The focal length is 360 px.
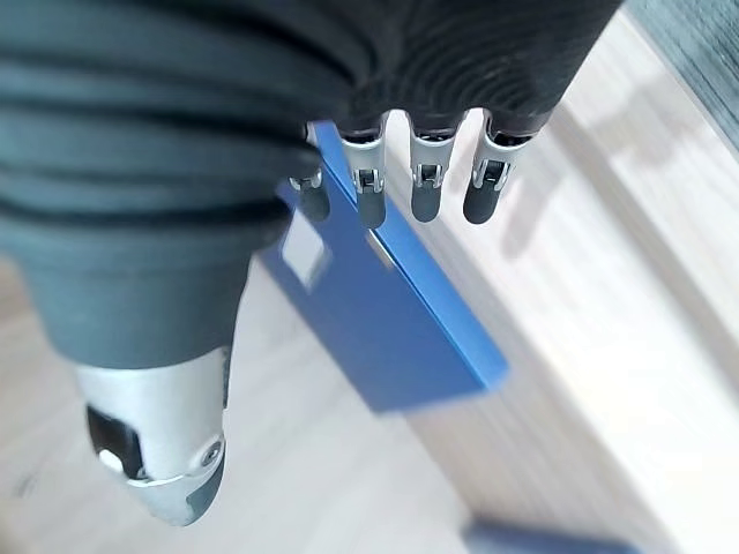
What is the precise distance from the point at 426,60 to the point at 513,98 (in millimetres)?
28

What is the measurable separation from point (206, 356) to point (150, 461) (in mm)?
25

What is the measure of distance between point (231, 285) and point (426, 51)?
0.051 m

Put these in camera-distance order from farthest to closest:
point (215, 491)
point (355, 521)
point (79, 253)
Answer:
point (355, 521) > point (215, 491) > point (79, 253)

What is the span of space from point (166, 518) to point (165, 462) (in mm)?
24

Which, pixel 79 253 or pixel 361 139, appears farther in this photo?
pixel 361 139

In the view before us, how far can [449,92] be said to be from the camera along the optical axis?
0.074 meters

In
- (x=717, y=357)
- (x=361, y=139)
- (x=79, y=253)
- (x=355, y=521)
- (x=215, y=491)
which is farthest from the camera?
(x=355, y=521)

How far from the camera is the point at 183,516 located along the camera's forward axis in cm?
8.7

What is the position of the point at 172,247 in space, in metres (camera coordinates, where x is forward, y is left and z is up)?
(0.048, 0.024, 0.006)

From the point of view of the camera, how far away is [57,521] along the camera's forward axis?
318 mm

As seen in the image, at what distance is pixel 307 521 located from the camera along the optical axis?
1.322ft

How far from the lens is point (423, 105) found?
78mm

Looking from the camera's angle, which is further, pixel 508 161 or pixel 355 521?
pixel 355 521

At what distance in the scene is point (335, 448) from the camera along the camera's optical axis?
0.439m

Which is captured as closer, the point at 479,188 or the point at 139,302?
the point at 139,302

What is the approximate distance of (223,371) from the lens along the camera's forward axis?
0.242 feet

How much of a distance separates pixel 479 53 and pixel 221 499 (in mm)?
435

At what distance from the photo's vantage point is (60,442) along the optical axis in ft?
1.132

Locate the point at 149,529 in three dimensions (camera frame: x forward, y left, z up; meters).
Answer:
(0.350, 0.195, -0.224)

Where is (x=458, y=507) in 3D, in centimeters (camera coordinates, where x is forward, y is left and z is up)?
(47.9, -14.0, -27.7)

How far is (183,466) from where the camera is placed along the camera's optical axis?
7.6cm

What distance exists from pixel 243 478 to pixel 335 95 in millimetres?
420
